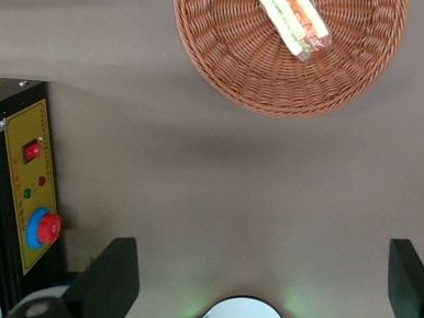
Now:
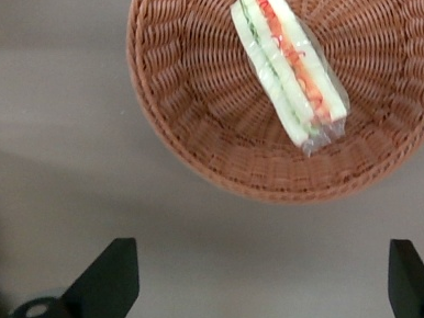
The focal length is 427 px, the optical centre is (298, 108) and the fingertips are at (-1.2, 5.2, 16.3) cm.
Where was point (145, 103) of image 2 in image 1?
[186, 39]
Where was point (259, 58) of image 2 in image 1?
[268, 2]
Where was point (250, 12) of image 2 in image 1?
out of view
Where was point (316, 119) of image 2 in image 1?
[307, 37]
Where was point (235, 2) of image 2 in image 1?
out of view
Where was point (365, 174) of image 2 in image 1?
[344, 94]
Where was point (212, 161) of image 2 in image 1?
[233, 85]
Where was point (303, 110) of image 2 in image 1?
[299, 31]
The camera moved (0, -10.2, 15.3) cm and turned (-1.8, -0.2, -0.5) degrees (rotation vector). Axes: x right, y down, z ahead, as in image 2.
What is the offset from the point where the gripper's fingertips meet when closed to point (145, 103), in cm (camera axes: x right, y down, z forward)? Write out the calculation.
Same point in image 1: (186, 39)
Lens distortion: small
Corrected for the turn = (186, 39) rotated by (1.8, 0.2, 0.5) degrees = (188, 24)
Parallax in y = 24 − 103 = -79 px
Pixels from centre = 24 − 108 = -84 px
Depth = (focal length × move down − pixels from centre × move ahead) / parallax = (427 × (-10.2) − (-84) × 15.3) / (-79) = (-4355.4 − (-1285.2)) / (-79) = -3070.2 / (-79) = 38.9 cm
Right of the camera = (x − centre x) × depth / focal length = (145 − 298) × 38.9 / 427 = -13.9 cm
Down from the camera = (y − centre y) × depth / focal length = (103 − 108) × 38.9 / 427 = -0.5 cm
From the fingertips = (right, down, depth) − fingertips = (-13.9, -0.5, 38.9) − (-1.2, 5.2, 16.3) = (-12.7, -5.7, 22.6) cm
Is that point where the fingertips would close? no
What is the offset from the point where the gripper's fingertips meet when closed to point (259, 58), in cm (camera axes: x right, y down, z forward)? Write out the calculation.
Same point in image 1: (268, 2)
Lens distortion: small
Corrected for the turn = (268, 2) rotated by (1.8, 0.2, 0.5) degrees = (270, -13)
Parallax in y = -13 − 58 = -71 px
Pixels from centre = -13 − 108 = -121 px
Depth = (focal length × move down − pixels from centre × move ahead) / parallax = (427 × (-10.2) − (-121) × 15.3) / (-71) = (-4355.4 − (-1851.3)) / (-71) = -2504.1 / (-71) = 35.3 cm
Right of the camera = (x − centre x) × depth / focal length = (259 − 298) × 35.3 / 427 = -3.2 cm
Down from the camera = (y − centre y) × depth / focal length = (58 − 108) × 35.3 / 427 = -4.1 cm
From the fingertips = (right, down, depth) − fingertips = (-3.2, -4.1, 35.3) − (-1.2, 5.2, 16.3) = (-2.0, -9.3, 19.0) cm
Is that point where the fingertips would close? no
